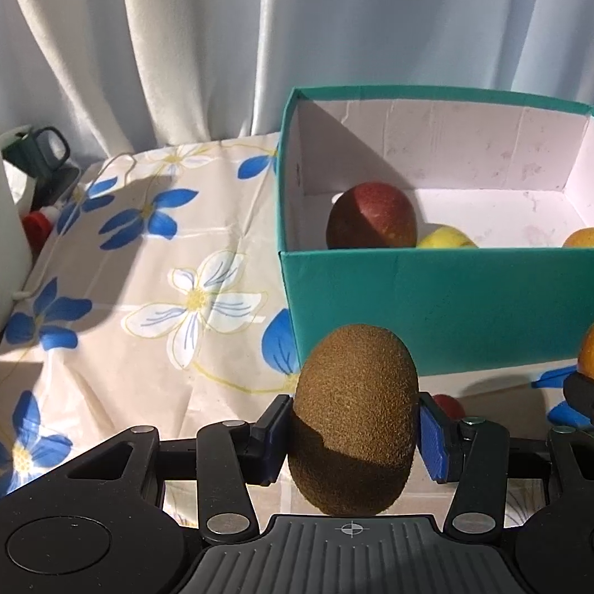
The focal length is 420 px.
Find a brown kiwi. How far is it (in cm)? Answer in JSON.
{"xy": [354, 414], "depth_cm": 12.0}
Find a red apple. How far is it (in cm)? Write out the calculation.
Pixel: (370, 216)
Opposite edges: (329, 215), (415, 213)
Size in pixels = sqrt((415 - 329)^2 + (215 - 213)^2) = 86 px
True size: about 6.0 cm
Distance from the camera = focal length * true size / size in pixels = 420 * 6.0 / 86 = 29.3 cm
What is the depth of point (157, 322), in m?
0.287
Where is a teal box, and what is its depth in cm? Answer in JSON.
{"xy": [461, 302], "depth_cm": 20.2}
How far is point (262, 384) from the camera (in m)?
0.255
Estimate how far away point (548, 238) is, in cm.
34.9
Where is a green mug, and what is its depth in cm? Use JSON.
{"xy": [40, 152], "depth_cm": 39.0}
